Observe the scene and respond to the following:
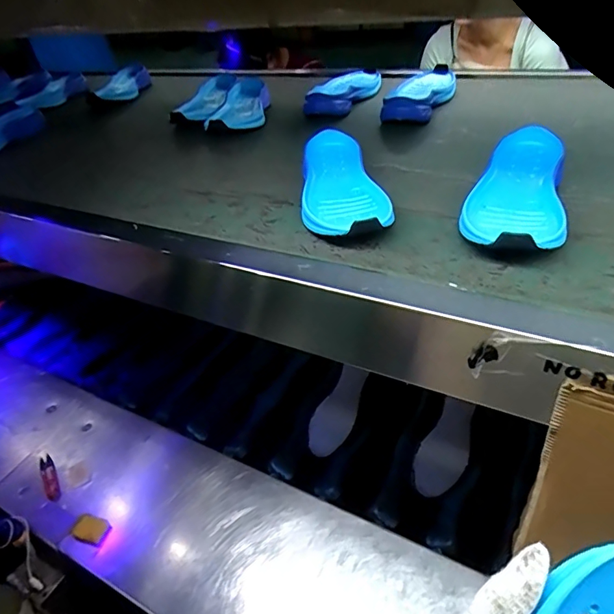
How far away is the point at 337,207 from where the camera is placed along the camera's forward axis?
0.523 metres

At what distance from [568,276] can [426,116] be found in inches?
18.00

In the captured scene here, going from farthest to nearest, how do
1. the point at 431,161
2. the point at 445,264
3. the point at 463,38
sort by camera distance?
the point at 463,38, the point at 431,161, the point at 445,264

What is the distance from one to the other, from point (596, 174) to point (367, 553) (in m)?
0.573

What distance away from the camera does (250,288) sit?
1.698 feet

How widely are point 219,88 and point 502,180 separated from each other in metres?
0.739

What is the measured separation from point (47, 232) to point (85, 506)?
473 millimetres

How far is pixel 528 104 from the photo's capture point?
2.466 feet

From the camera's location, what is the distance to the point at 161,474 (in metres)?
0.804

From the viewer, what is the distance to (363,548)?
649mm

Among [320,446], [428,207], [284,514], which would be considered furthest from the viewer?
[320,446]

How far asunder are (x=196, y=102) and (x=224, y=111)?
0.114 metres

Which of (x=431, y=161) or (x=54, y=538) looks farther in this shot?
(x=54, y=538)

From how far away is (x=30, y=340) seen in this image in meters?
1.199

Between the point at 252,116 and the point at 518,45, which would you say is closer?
the point at 252,116

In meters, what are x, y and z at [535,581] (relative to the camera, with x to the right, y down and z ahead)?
(0.124, 0.148, 0.250)

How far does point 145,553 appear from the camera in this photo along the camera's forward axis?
69.7cm

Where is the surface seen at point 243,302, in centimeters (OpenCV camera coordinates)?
(-7.2, -0.5, 52.4)

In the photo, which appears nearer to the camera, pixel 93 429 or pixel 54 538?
pixel 54 538

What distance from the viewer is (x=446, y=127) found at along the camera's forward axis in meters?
0.734

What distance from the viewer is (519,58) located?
46.89 inches

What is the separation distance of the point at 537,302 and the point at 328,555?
468 mm

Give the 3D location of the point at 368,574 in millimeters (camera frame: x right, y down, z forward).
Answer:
(84, 361, 624)
